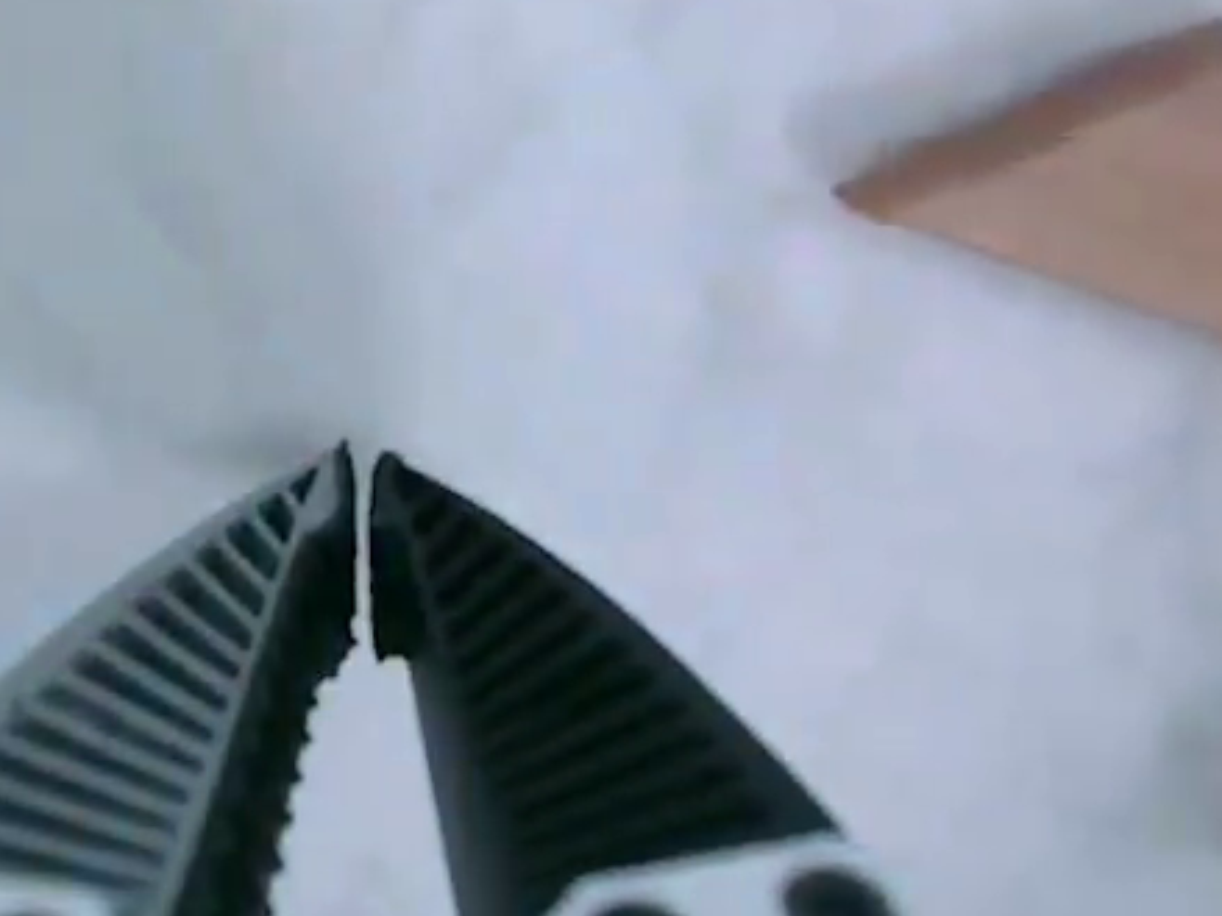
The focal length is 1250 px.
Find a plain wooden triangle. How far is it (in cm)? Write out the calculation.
Pixel: (1153, 187)
Endpoints: (1073, 285), (1161, 35)
Apparent size = √((1161 - 1073)² + (285 - 35)²) = 265 px
Real size ≈ 2.2 cm
Depth = focal length × real size / apparent size = 1250 × 2.2 / 265 = 10.4 cm
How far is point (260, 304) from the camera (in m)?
0.119
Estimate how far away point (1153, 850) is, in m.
0.145
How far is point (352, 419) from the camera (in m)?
0.123
